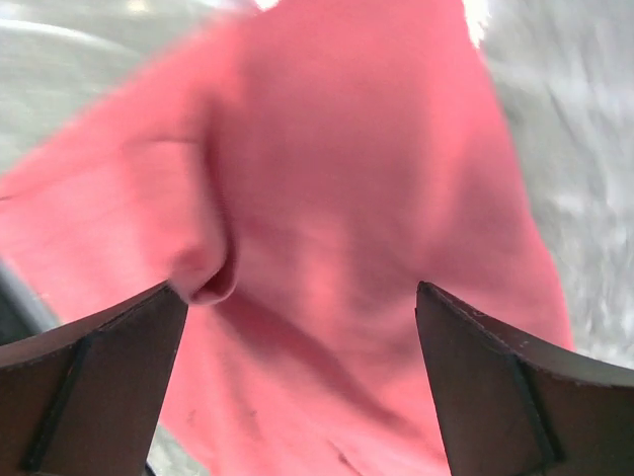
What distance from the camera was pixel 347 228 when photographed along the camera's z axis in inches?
6.24

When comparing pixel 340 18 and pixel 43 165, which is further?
pixel 43 165

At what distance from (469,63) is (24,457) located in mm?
146

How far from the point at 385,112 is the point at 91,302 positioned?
176mm

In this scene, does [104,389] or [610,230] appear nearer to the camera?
[104,389]

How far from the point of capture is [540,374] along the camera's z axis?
0.219ft

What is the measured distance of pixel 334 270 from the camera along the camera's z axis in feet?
0.556

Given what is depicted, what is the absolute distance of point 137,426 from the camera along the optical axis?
0.108m

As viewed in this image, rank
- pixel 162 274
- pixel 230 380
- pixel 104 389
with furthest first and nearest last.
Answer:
pixel 230 380 > pixel 162 274 > pixel 104 389

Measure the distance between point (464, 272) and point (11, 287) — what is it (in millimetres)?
230

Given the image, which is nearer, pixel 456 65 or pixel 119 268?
pixel 456 65

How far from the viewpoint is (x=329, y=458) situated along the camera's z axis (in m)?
0.240

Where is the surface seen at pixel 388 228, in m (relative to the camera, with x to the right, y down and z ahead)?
(0.028, -0.004, 0.155)

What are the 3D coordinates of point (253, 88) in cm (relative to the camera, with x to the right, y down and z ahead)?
(-2.2, -5.2, 13.8)

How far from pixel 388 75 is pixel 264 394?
17.5cm

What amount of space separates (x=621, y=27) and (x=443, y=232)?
0.259ft

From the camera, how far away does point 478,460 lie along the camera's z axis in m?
0.091

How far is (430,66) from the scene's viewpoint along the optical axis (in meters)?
0.124

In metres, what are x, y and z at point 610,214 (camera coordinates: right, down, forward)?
(0.103, -0.008, 0.138)

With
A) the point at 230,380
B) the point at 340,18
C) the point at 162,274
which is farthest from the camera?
the point at 230,380

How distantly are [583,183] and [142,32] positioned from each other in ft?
0.526

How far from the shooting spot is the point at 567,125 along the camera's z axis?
126mm

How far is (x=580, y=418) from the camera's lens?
0.056m
